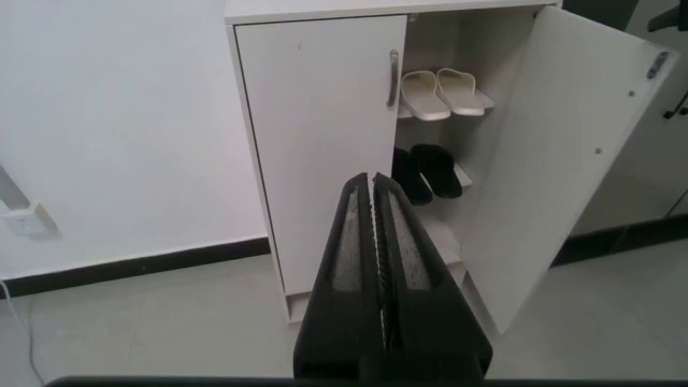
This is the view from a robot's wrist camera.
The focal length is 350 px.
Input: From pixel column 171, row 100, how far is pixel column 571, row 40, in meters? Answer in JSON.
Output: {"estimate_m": 0.708}
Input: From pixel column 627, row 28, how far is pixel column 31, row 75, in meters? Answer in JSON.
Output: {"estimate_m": 1.021}
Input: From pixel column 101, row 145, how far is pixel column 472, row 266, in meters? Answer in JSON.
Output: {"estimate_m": 0.873}
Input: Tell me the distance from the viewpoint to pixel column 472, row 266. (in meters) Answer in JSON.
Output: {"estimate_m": 0.846}
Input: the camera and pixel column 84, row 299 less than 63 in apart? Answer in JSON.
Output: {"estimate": true}
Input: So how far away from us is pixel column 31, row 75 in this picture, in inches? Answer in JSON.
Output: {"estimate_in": 24.9}
